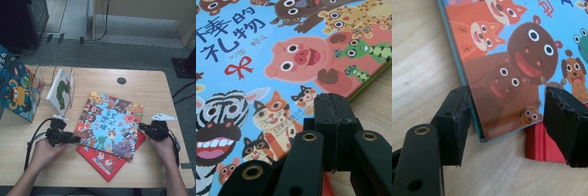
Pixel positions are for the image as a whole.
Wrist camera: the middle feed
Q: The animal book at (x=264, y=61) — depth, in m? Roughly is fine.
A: 0.15 m
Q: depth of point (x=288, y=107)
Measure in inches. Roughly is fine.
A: 4 in
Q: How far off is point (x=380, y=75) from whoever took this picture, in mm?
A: 136 mm
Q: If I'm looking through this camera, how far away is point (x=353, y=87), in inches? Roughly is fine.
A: 4 in
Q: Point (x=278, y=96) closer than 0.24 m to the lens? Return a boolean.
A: true
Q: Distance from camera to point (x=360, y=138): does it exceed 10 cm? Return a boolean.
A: false
